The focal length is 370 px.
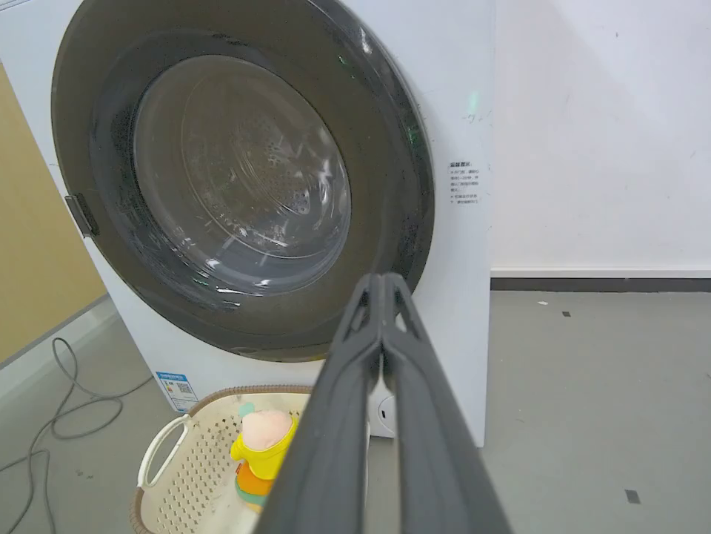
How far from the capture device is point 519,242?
92.8cm

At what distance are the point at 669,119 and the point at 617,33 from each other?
21.4 cm

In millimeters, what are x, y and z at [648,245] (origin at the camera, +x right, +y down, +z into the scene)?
(722, -54, 838)

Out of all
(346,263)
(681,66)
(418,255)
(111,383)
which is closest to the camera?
(418,255)

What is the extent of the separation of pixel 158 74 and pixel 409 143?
0.32m

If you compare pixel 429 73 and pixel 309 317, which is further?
pixel 309 317

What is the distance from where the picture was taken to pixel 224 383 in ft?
2.21

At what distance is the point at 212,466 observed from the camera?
24.30 inches

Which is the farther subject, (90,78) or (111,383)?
(111,383)

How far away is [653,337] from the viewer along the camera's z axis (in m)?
0.77

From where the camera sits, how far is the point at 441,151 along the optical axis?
377 mm

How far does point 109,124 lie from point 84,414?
729mm

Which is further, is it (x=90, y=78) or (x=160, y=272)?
(x=160, y=272)

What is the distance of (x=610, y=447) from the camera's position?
579 millimetres

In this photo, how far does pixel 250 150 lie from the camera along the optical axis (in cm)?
48.8

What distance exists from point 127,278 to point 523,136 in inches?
32.79

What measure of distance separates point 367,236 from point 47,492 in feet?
2.63

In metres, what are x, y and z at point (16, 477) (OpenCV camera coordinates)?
(-0.686, 0.425, 0.728)

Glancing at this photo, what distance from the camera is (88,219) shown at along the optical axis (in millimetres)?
515

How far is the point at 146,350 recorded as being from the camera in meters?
0.69

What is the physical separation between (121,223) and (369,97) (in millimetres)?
405

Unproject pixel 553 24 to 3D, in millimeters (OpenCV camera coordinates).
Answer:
(401, -490, 693)

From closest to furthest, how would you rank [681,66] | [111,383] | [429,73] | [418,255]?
[429,73]
[418,255]
[681,66]
[111,383]
